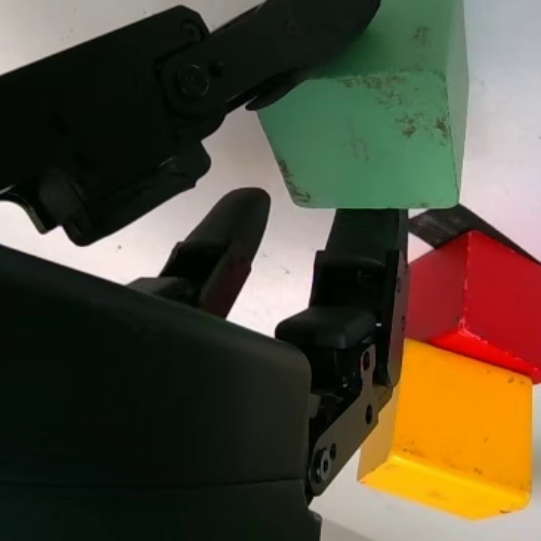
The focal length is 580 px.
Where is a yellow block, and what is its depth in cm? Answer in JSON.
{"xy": [447, 447], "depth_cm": 19.8}
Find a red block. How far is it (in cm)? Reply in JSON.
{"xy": [482, 303], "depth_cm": 21.8}
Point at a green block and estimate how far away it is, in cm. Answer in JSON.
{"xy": [368, 136], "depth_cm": 13.3}
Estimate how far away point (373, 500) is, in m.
0.660
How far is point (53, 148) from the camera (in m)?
0.081
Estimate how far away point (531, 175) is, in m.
0.205
